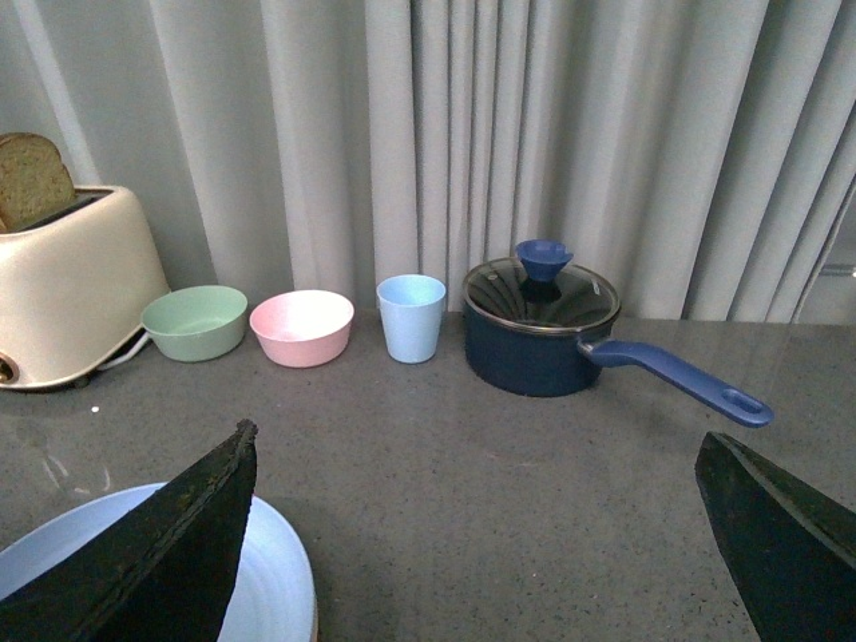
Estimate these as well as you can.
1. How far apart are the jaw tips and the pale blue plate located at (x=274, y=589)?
About 0.296 m
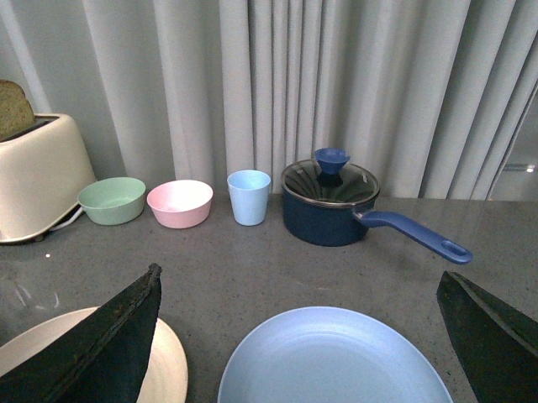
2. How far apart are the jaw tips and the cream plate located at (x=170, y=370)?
About 0.296 m
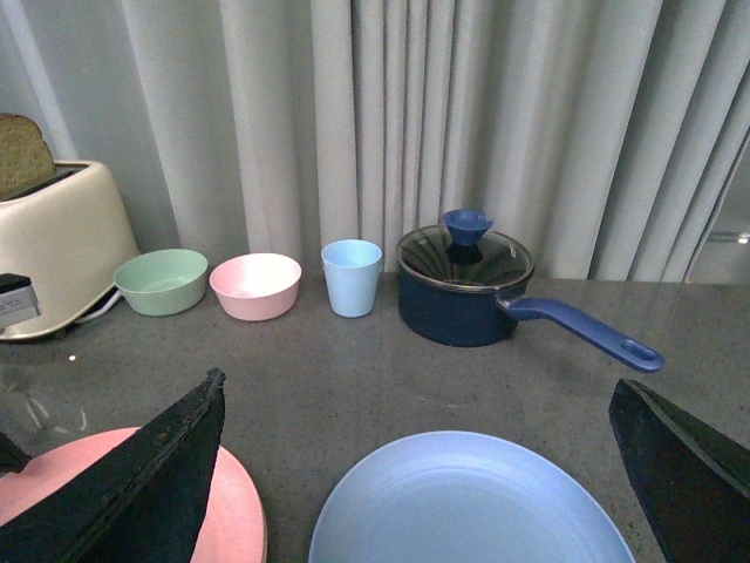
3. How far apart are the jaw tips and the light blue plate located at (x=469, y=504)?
About 0.317 m
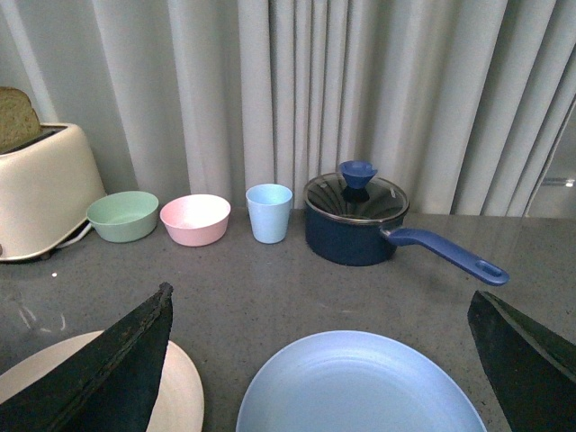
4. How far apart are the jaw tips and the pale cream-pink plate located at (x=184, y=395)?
About 0.297 m
